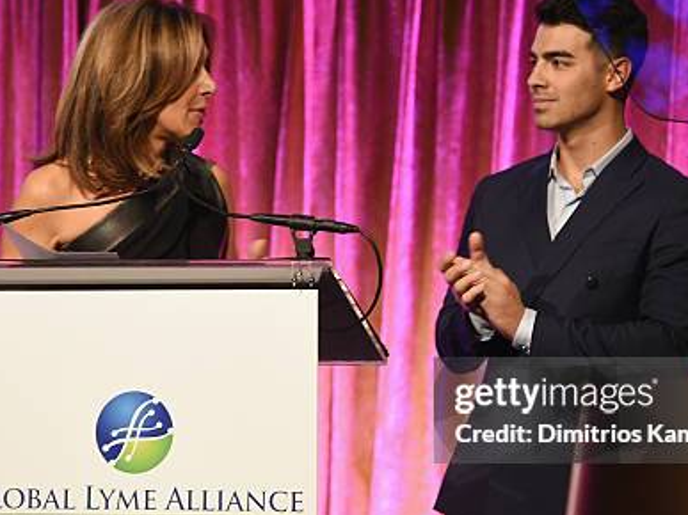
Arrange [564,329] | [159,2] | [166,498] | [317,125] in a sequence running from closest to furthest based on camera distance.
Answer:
[166,498]
[564,329]
[159,2]
[317,125]

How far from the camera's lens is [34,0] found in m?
7.87

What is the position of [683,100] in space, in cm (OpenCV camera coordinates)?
(57, -27, 454)

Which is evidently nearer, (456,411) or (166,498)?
(166,498)

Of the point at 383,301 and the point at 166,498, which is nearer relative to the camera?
the point at 166,498

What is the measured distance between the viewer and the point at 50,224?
493cm

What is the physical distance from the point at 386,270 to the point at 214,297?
4.49m

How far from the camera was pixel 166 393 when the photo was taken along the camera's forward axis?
323 cm

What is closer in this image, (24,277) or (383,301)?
(24,277)

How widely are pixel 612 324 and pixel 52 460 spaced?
53.9 inches

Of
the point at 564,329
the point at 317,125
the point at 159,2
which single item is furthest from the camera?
the point at 317,125

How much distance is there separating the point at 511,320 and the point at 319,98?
3.60 metres

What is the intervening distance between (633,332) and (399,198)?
137 inches

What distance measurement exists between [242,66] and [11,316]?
453cm

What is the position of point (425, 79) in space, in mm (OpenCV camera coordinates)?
(236, -517, 7746)

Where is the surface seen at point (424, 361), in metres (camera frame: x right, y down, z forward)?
(0.23, 0.30, 7.70)

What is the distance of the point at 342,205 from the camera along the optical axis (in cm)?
772

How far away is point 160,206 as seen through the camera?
4.84 metres

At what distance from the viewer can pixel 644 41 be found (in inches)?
173

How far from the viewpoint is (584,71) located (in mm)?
4810

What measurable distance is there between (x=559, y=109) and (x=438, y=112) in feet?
9.70

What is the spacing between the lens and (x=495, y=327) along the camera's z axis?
427 centimetres

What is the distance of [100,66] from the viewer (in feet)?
16.6
